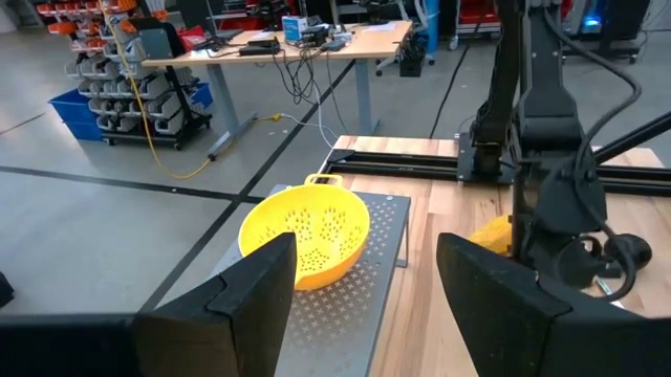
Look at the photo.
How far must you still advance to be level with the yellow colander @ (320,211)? Approx. 0.322 m.
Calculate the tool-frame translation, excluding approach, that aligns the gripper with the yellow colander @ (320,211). Shift 0.035 m left and 0.124 m down.
